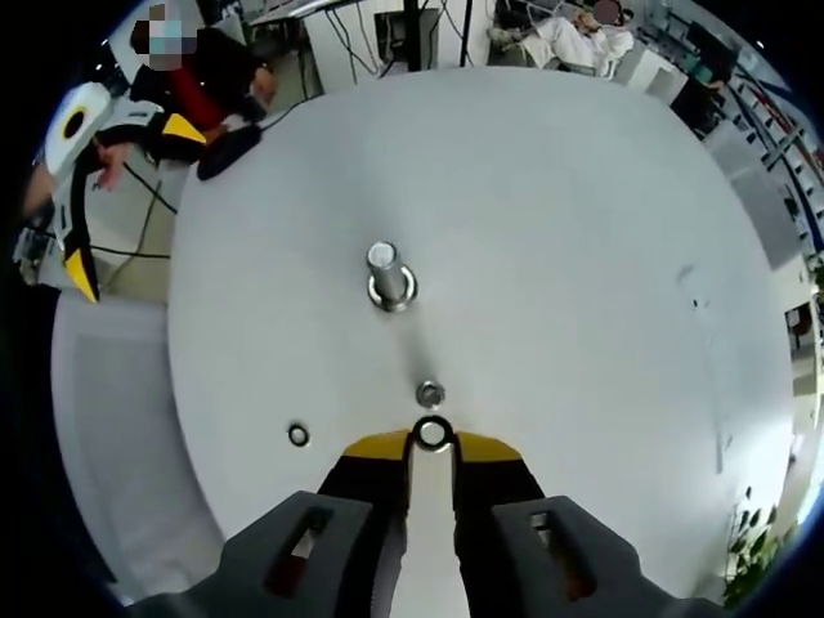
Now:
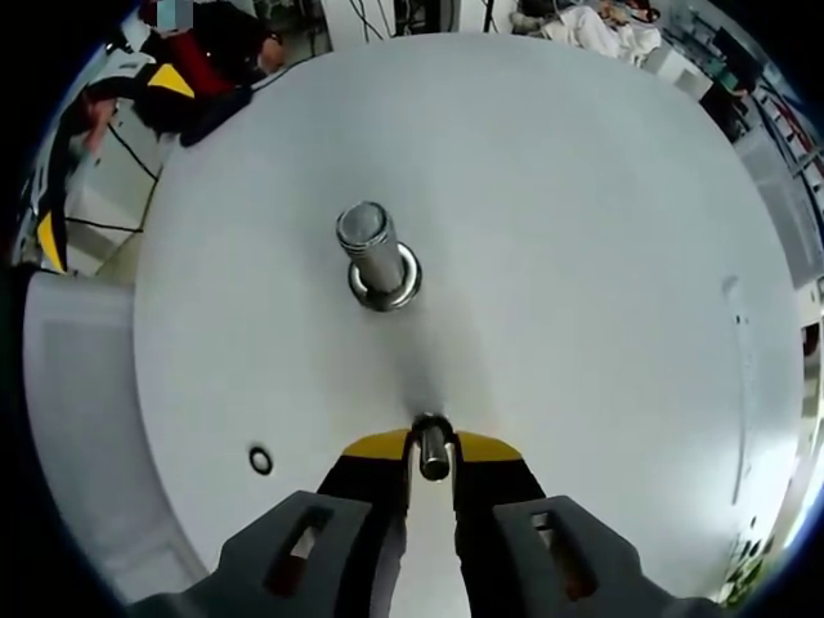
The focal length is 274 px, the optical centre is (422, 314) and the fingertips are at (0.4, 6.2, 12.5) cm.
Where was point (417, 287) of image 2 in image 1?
[415, 294]
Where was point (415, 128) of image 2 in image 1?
[405, 161]
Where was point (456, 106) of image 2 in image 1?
[438, 140]
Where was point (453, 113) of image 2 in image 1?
[436, 147]
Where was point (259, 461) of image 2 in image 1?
[297, 435]
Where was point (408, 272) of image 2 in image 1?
[408, 282]
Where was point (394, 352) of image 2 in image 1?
[401, 345]
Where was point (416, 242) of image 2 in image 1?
[412, 260]
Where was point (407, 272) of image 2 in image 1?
[407, 282]
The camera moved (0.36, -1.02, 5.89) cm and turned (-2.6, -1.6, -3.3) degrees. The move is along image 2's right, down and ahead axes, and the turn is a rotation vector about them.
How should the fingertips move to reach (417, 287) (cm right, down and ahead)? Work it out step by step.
In image 1: (415, 294)
Lens distortion: small
Corrected for the turn = (415, 294) rotated by (2.6, 1.6, 3.3) degrees = (424, 281)
Shift in x = 424 - 417 = 7 px, too small to triangulate
Estimated depth ≈ 13.4 cm
Right of the camera = (x - centre x) × depth / focal length = (417 - 422) × 13.4 / 274 = -0.2 cm
Down from the camera = (y - centre y) × depth / focal length = (287 - 314) × 13.4 / 274 = -1.3 cm
Offset = (right, down, depth) - fingertips = (-0.2, -1.3, 13.4) - (0.4, 6.2, 12.5) = (-0.6, -7.5, 0.9) cm
Would the fingertips close on that exact spot? no
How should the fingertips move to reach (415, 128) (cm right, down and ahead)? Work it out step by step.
In image 1: (405, 161)
Lens distortion: too large to triangulate
Estimated depth ≈ 17.6 cm
Right of the camera ≈ -0.5 cm
Down from the camera ≈ -14.5 cm
Offset = (right, down, depth) - fingertips = (-0.5, -14.5, 17.6) - (0.4, 6.2, 12.5) = (-0.9, -20.7, 5.1) cm
Would the fingertips close on that exact spot? no
